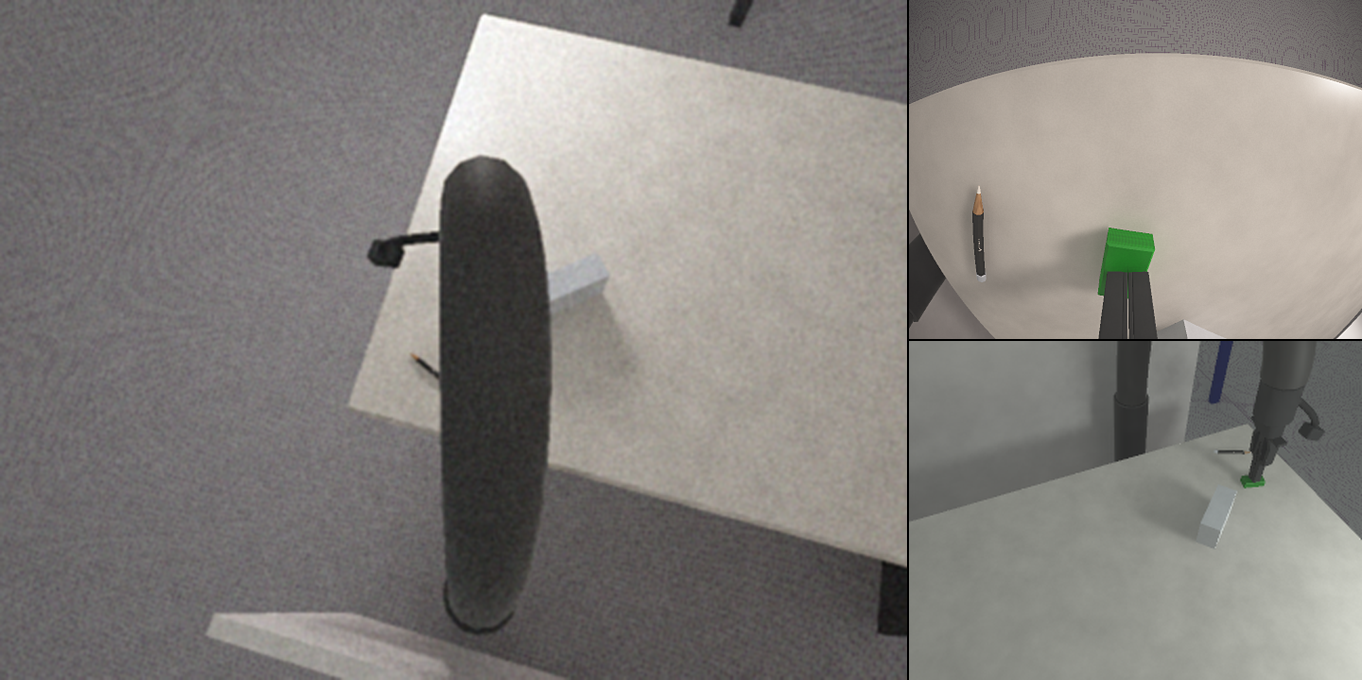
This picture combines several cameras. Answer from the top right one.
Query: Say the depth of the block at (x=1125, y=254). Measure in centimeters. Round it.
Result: 11
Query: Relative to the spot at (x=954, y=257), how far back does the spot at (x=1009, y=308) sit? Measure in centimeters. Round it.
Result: 2
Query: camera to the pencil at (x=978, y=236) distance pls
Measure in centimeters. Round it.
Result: 11
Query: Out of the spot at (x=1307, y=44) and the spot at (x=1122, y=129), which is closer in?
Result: spot at (x=1122, y=129)
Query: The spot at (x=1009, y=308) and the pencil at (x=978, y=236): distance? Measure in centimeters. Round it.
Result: 9
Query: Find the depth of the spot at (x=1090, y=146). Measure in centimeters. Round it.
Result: 10
